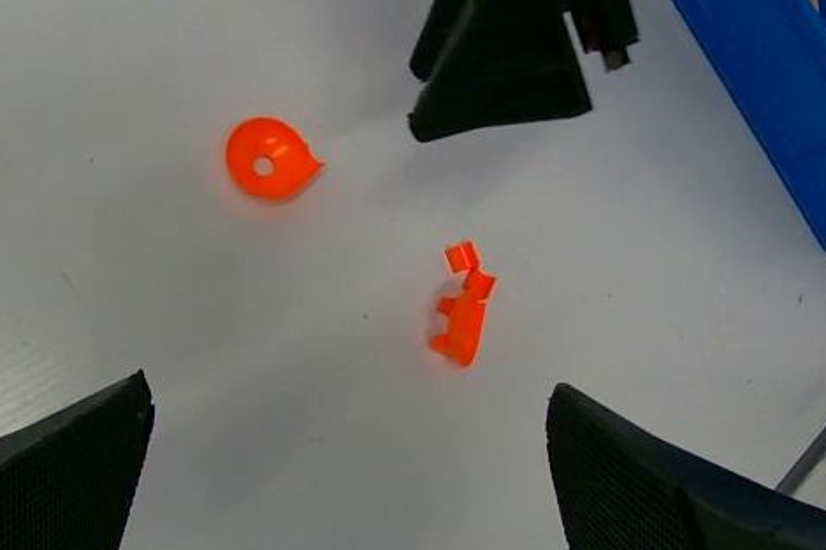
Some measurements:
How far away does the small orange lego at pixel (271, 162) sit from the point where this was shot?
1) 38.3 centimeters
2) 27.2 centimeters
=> 1
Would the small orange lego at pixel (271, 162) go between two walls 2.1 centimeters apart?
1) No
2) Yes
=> 1
